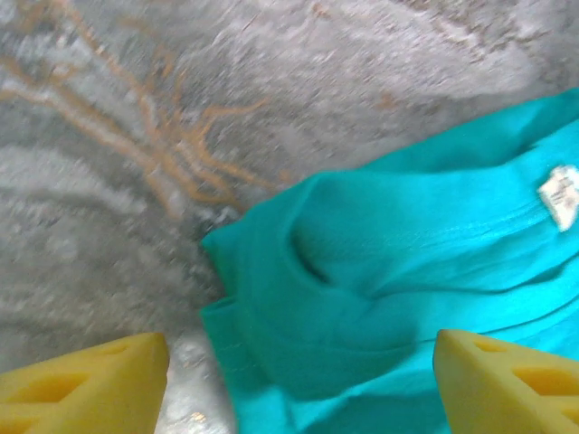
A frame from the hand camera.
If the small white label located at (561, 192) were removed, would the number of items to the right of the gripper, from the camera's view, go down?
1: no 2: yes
2
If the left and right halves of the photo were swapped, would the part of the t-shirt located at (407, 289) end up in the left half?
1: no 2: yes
2
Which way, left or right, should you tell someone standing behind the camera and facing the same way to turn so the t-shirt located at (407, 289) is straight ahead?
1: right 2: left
1
